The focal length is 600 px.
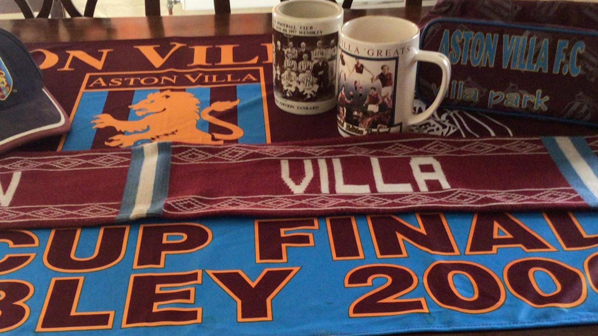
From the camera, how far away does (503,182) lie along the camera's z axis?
2.15ft

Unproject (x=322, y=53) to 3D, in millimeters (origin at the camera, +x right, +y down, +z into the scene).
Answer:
(29, -143, 747)

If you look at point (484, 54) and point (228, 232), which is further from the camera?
point (484, 54)

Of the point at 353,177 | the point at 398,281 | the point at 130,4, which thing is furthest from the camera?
the point at 130,4

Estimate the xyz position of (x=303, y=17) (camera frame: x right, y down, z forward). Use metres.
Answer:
(0.01, -0.20, 0.80)

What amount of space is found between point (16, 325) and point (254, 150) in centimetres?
32

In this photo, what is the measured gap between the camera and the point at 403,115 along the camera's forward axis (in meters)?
0.71

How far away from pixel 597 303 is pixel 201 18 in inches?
33.1

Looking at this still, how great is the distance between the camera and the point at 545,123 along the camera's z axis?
762 millimetres

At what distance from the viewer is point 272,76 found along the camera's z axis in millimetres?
902

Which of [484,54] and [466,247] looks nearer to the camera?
[466,247]

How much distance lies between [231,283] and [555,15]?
0.52m

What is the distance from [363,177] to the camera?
658 mm

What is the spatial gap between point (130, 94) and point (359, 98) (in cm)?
34

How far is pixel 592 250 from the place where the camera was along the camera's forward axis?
1.86 ft

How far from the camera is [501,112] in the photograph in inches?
30.3

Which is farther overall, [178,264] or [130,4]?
[130,4]

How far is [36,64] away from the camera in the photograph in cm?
82

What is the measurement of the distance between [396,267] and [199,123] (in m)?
0.35

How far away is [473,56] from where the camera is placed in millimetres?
751

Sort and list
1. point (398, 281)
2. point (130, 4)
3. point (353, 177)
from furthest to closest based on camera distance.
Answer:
point (130, 4) → point (353, 177) → point (398, 281)

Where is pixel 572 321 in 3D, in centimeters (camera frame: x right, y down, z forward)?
(22, 12, 50)

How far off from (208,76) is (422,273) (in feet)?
1.62
